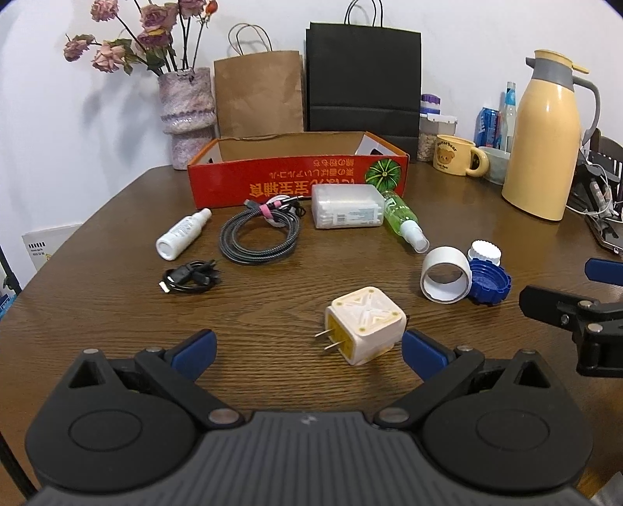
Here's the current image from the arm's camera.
Q: What's the distance from my viewpoint to point column 112, row 131, in cm?
A: 63.8 centimeters
Q: I'm trying to figure out if point column 310, row 226 or point column 122, row 115 is closer to the camera. Which?
A: point column 310, row 226
Q: point column 373, row 66 further than 120 centimeters from cam
Write 1 for yes and 0 for no.
A: 0
Q: Estimate depth: point column 199, row 124. Answer in cm.
A: 56.6 centimeters
